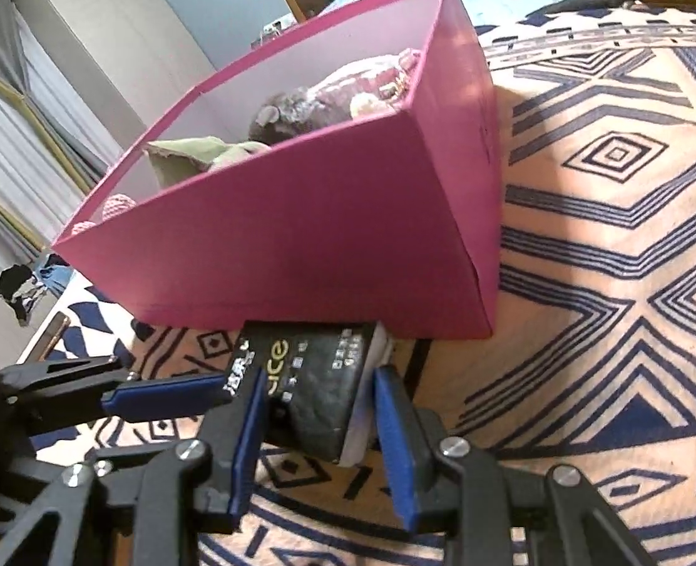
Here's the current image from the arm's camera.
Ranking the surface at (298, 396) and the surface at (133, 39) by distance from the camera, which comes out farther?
the surface at (133, 39)
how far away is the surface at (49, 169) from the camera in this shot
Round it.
approx. 184 cm
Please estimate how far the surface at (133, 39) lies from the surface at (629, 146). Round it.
approx. 281 cm
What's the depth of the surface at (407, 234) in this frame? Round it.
approx. 11 cm
